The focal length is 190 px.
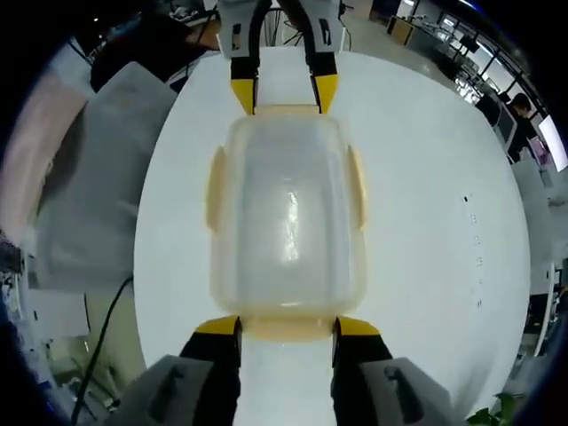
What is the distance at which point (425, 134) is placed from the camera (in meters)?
0.27

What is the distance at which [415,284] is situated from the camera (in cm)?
20.6

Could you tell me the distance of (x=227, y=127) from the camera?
0.26 m

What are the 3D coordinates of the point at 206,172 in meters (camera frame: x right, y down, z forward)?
(-0.114, -0.078, 0.244)

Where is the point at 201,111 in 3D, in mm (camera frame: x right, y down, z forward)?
(-159, -218, 277)

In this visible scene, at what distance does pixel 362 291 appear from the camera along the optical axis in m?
0.21

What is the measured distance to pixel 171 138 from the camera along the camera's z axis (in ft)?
0.86

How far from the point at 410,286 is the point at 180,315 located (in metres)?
0.31

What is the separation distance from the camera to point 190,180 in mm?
241

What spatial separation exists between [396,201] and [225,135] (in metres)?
0.28

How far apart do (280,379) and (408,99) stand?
1.953ft

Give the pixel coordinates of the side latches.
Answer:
[215, 197]

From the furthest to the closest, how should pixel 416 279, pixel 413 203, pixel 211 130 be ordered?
pixel 211 130 > pixel 413 203 > pixel 416 279

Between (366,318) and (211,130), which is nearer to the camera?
(366,318)

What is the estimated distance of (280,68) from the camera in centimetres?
31.0

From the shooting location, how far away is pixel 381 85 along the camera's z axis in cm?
30.4

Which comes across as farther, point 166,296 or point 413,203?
point 413,203

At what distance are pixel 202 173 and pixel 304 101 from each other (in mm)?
214
